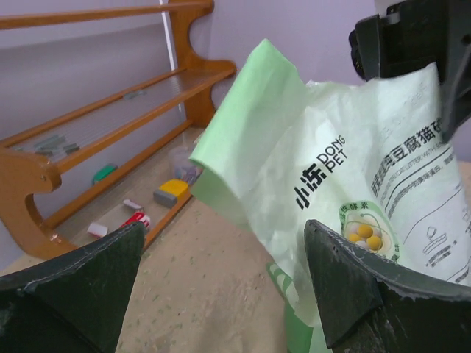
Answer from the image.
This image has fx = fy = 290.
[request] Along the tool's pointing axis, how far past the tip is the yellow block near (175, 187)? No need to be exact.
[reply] Looks like 24 cm.
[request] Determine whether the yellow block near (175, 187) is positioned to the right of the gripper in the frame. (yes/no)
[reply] no
